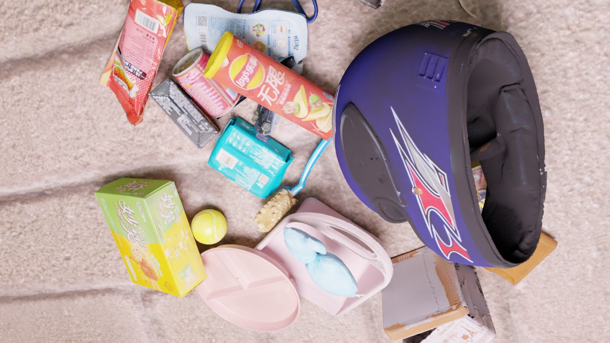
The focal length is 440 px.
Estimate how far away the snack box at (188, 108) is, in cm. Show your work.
Edges: (159, 84), (210, 140)
Real span ≈ 12.5 cm
Apparent span = sqrt((210 - 159)^2 + (140 - 84)^2) = 76 px
Depth = focal length * real span / apparent span = 440 * 12.5 / 76 = 72.4 cm
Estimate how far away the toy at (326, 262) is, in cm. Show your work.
Edges: (291, 227), (349, 297)
Real span ≈ 14.3 cm
Apparent span = sqrt((349 - 291)^2 + (297 - 227)^2) = 91 px
Depth = focal length * real span / apparent span = 440 * 14.3 / 91 = 69.1 cm
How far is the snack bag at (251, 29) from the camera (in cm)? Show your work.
Edges: (183, 19), (307, 45)
Real span ≈ 19.7 cm
Apparent span = sqrt((307 - 183)^2 + (45 - 19)^2) = 127 px
Depth = focal length * real span / apparent span = 440 * 19.7 / 127 = 68.3 cm
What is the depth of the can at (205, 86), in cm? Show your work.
Edges: (183, 56), (227, 112)
Real span ≈ 11.2 cm
Apparent span = sqrt((227 - 183)^2 + (112 - 56)^2) = 71 px
Depth = focal length * real span / apparent span = 440 * 11.2 / 71 = 69.4 cm
